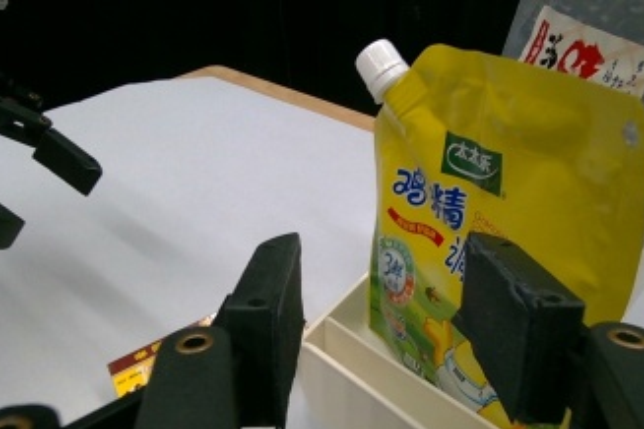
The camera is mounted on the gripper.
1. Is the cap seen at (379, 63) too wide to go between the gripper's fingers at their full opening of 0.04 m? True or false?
False.
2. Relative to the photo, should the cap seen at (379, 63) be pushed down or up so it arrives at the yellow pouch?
down
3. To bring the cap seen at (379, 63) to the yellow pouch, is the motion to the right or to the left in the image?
right
